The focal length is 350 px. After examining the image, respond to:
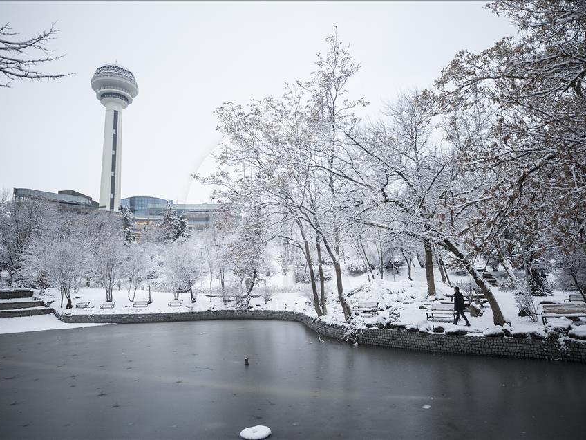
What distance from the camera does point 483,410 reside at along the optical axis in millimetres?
6641

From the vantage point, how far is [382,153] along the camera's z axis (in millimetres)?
12771

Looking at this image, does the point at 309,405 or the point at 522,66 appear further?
the point at 309,405

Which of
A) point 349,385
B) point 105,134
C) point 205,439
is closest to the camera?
point 205,439

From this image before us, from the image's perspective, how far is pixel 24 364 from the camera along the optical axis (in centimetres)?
1222

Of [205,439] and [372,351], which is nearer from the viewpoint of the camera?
[205,439]

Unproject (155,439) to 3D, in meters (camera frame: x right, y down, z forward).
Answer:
(-2.31, 3.67, 5.81)

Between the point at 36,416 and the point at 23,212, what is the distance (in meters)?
32.4

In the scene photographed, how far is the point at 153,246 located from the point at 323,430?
144ft

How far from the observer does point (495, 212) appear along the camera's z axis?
6309mm

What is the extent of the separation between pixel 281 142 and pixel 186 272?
2012 centimetres

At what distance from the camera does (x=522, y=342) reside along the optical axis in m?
10.6

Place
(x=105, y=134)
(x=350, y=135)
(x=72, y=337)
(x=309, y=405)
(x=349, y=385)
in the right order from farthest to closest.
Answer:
(x=105, y=134), (x=72, y=337), (x=350, y=135), (x=349, y=385), (x=309, y=405)

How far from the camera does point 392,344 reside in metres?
13.3

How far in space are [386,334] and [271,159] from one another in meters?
8.92

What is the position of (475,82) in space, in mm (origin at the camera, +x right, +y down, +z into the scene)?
(3729, -2803, 7221)

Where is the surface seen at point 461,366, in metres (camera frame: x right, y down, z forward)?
(4.80, 4.16, 10.05)

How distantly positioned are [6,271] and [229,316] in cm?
2442

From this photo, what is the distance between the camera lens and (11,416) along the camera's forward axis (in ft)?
23.5

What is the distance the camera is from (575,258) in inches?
611

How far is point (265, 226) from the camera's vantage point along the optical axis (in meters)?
16.4

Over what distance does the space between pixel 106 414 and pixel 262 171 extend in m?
11.1

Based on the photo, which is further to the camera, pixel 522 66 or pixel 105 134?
pixel 105 134
